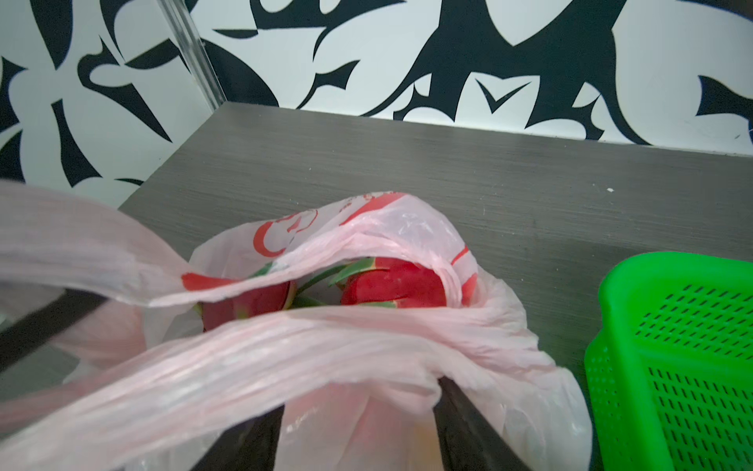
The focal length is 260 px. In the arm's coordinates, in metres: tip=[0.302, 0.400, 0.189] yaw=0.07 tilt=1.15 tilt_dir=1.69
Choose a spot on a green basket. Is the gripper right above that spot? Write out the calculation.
Green basket: at (670, 350)
Going straight down, the gripper lands at: (389, 433)
Offset right in the image ≈ 0.256 m
Offset up in the image ≈ 0.056 m
Image right, in the arm's axes = (cos(yaw), sin(yaw)) = (cos(0.07), sin(0.07)) = (0.998, 0.070)
Image up, in the arm's axes = (-sin(yaw), cos(yaw)) = (-0.070, 0.998)
Move = offset right · image right + offset up · image up = 0.256 · (0.998, 0.070) + 0.056 · (-0.070, 0.998) = (0.252, 0.074) m
New position = tip + move = (0.302, 0.400) + (0.252, 0.074) = (0.554, 0.474) m
Distance to move = √(0.252² + 0.074²) = 0.263 m
Lined up (within 0.02 m)? 0.263 ≥ 0.02, so no
